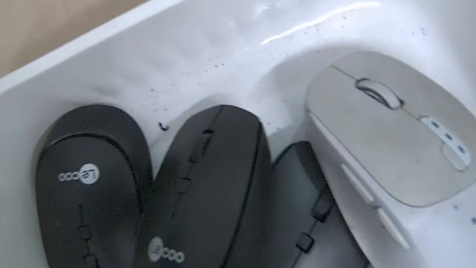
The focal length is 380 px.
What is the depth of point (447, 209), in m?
0.132
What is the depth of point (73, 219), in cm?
17.7
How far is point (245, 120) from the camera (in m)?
0.172
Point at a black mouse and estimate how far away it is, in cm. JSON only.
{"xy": [205, 209], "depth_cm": 15.5}
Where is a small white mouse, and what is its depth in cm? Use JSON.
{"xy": [415, 174], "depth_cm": 13.7}
